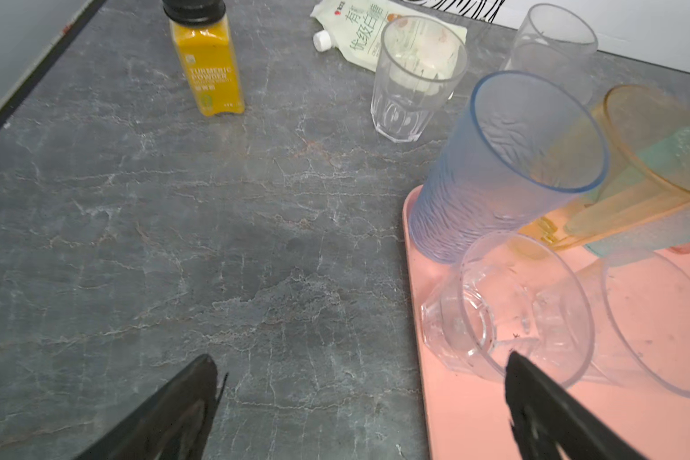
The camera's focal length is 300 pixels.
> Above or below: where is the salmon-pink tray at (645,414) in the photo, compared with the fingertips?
below
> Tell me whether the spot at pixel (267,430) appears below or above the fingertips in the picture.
below
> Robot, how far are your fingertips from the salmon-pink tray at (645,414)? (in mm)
303 millimetres
